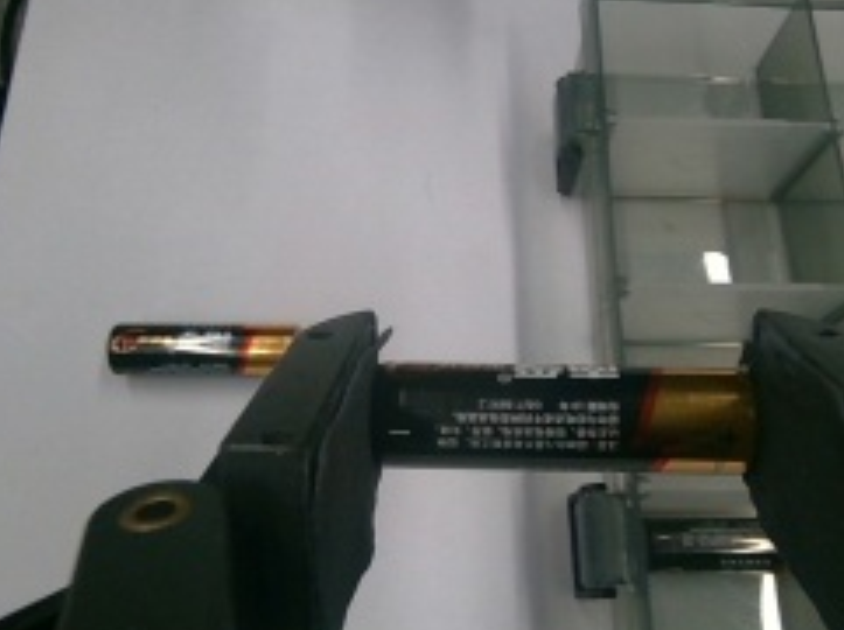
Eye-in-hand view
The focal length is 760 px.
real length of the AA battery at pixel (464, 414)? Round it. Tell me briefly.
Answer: It's about 0.04 metres long.
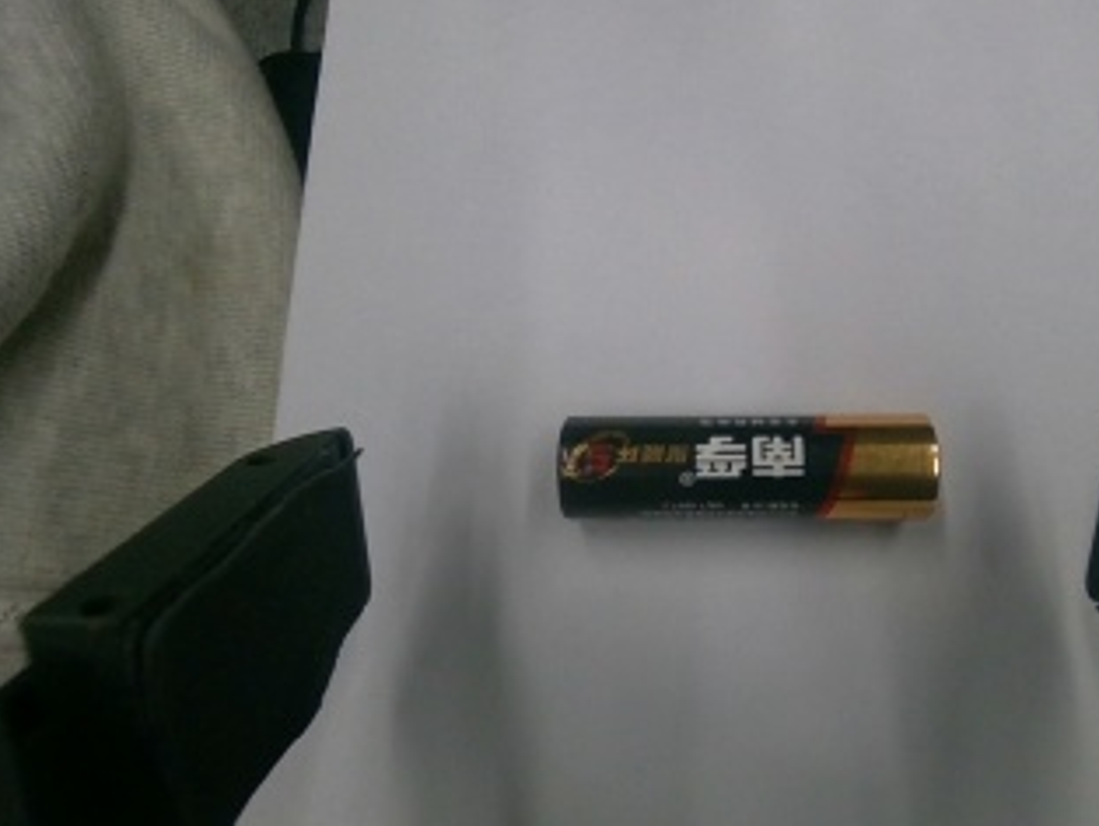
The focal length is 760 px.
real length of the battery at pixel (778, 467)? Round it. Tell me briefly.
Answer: It's about 0.05 metres long.
